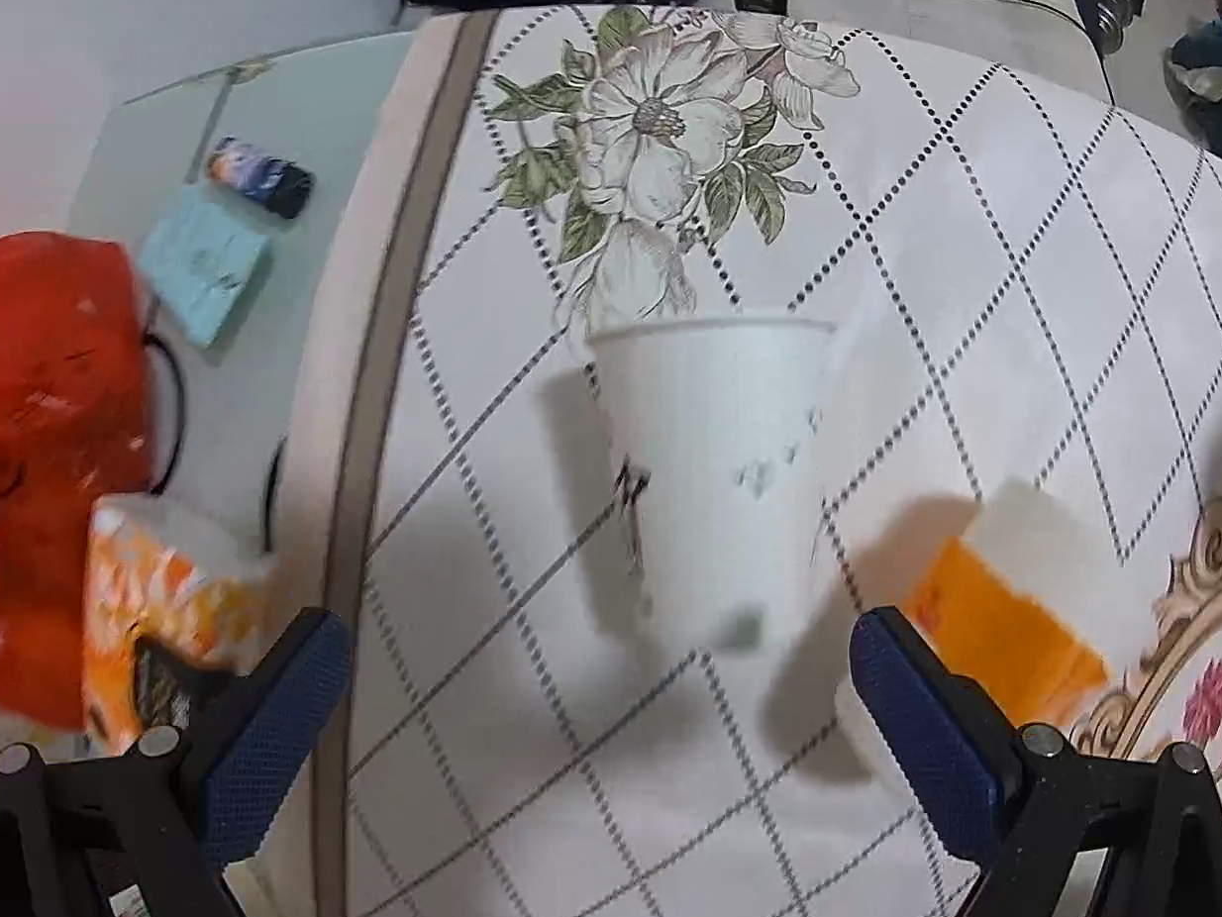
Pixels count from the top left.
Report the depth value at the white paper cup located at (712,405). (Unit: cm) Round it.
15 centimetres from the camera.
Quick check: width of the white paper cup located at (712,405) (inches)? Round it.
It's about 2 inches across.
